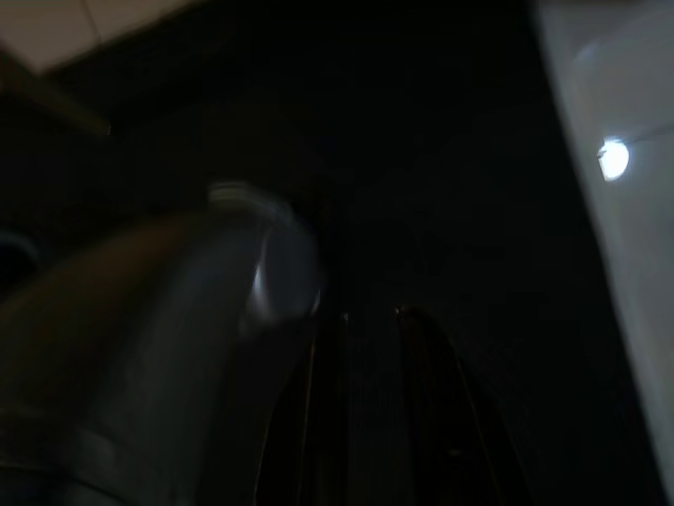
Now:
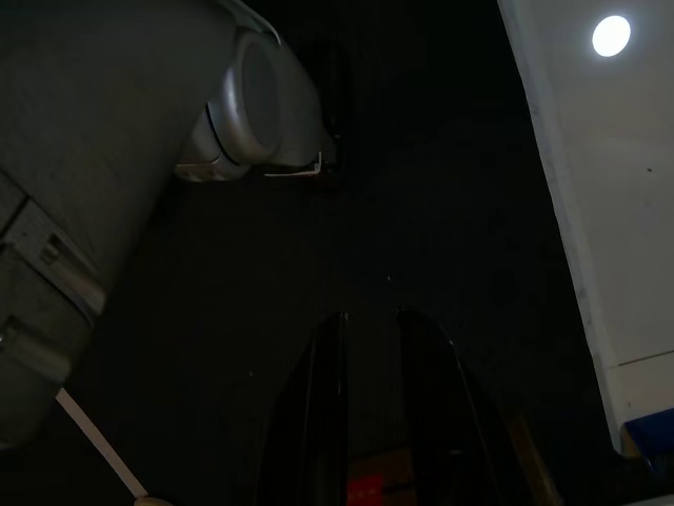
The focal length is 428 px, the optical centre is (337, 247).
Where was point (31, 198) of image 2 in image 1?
moved
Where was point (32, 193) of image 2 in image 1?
moved
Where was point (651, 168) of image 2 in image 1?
out of view
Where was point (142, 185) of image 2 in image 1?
moved
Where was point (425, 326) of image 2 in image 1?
on the gripper
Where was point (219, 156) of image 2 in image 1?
moved
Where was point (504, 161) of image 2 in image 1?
[587, 280]
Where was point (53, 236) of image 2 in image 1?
moved
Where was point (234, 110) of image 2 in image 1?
moved
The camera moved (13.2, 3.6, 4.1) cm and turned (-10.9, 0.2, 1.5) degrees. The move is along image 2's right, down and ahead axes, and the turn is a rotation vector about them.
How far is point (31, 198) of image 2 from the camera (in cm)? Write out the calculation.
In image 1: it moved, so can't triangulate
Estimated depth ~ 9.6 cm
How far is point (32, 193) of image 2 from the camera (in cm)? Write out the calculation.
In image 1: it moved, so can't triangulate
Estimated depth ~ 9.6 cm
